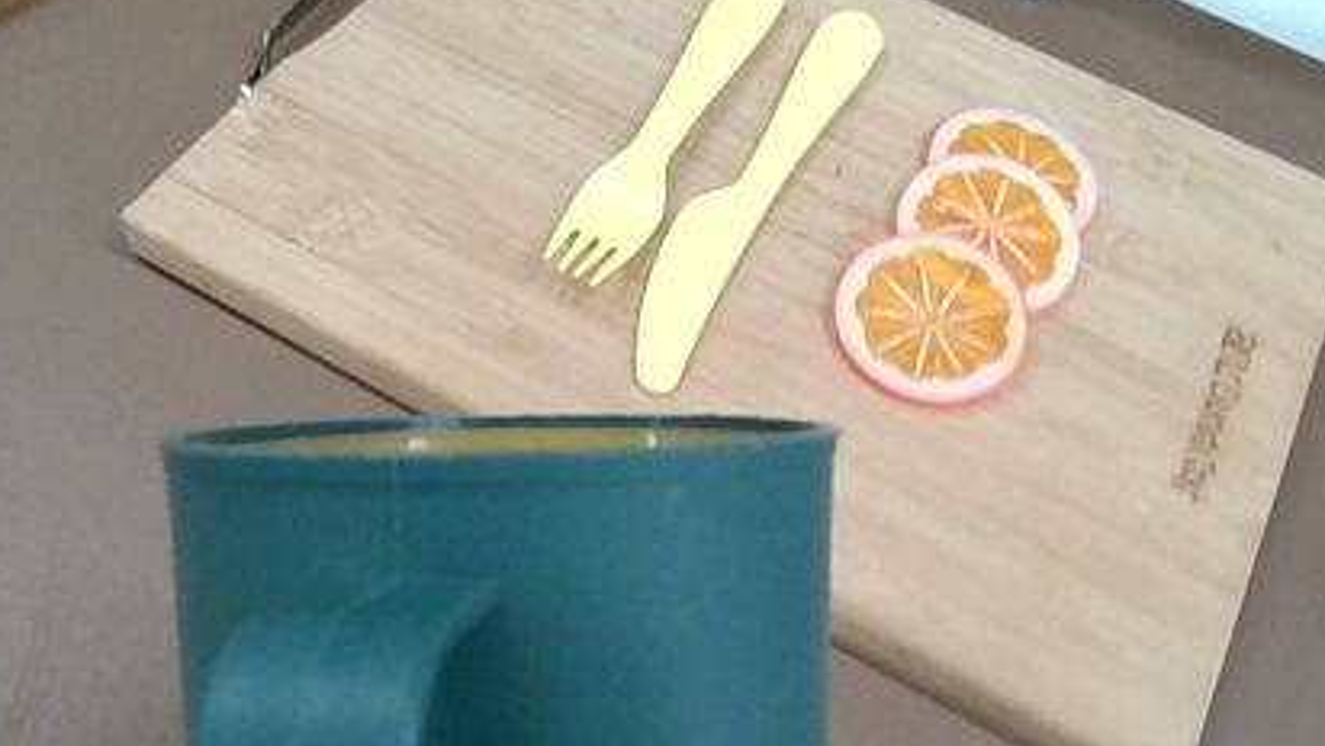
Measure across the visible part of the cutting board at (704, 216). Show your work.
Physical span ≈ 32.2 cm
Opposite edges: (339, 25), (1268, 512)
Span in pixels = √((1268 − 339)² + (512 − 25)²) = 1049 px
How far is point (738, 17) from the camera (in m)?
0.42
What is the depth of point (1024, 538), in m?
0.34
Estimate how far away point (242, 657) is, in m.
0.11
